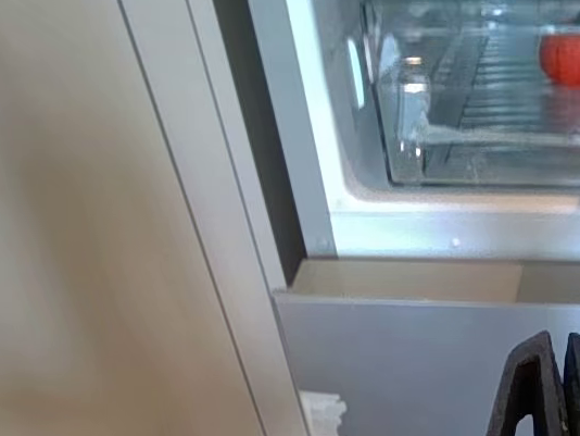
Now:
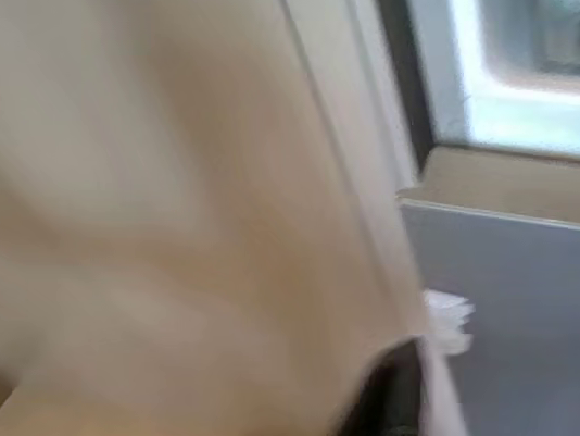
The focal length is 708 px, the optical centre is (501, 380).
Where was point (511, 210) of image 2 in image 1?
[374, 296]
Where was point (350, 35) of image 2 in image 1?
[226, 171]
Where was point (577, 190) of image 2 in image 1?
[431, 279]
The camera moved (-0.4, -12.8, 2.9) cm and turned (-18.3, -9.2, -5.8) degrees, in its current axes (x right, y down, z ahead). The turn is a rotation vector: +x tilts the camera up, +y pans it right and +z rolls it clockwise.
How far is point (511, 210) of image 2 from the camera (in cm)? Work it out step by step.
Match in image 1: (374, 296)
Lens distortion: small
Corrected for the turn = (374, 296) rotated by (18.3, 9.2, 5.8) degrees = (505, 44)
Shift in y = 44 - 210 = -166 px
Pixels from centre = 44 - 380 = -336 px
Depth = (focal length * move down - pixels from centre * move ahead) / shift = (708 * (-12.8) - (-336) * 2.9) / (-166) = (-9062.4 - (-974.4)) / (-166) = -8088 / (-166) = 48.7 cm
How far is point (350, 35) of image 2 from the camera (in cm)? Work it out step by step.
Match in image 1: (226, 171)
Lens distortion: small
Corrected for the turn = (226, 171) rotated by (18.3, 9.2, 5.8) degrees = (353, -118)
Shift in y = -118 - 35 = -153 px
Pixels from centre = -118 - 380 = -498 px
Depth = (focal length * move down - pixels from centre * move ahead) / shift = (708 * (-12.8) - (-498) * 2.9) / (-153) = (-9062.4 - (-1444.2)) / (-153) = -7618.2 / (-153) = 49.8 cm
